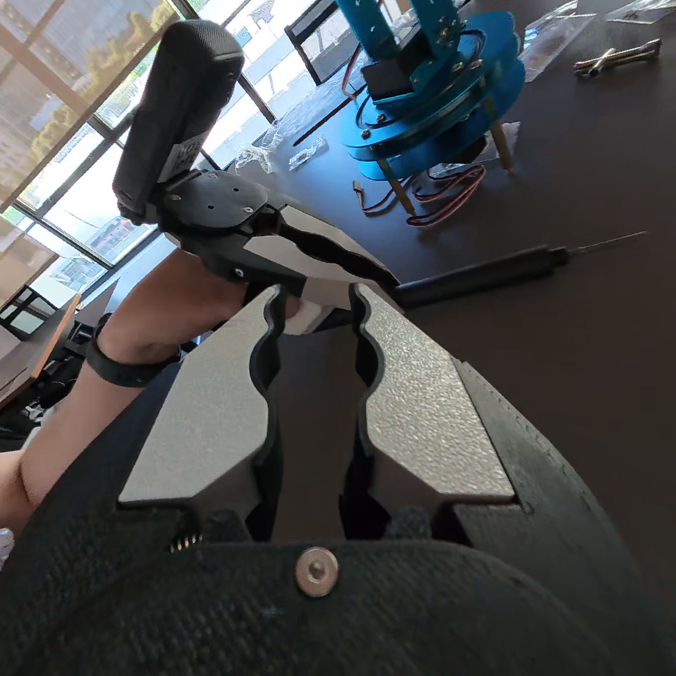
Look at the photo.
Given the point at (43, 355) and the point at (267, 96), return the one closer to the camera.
the point at (43, 355)
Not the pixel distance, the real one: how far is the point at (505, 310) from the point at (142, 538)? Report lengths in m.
0.19 m
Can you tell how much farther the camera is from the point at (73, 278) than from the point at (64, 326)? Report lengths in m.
1.77 m
